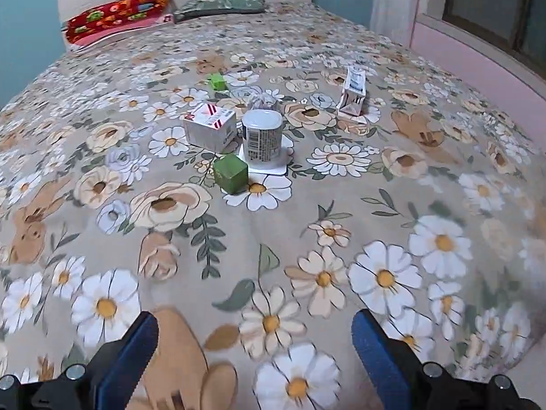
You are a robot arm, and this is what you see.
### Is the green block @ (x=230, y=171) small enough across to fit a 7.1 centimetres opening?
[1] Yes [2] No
[1]

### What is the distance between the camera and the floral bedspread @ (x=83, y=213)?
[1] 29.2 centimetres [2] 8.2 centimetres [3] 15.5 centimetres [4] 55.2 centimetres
[1]

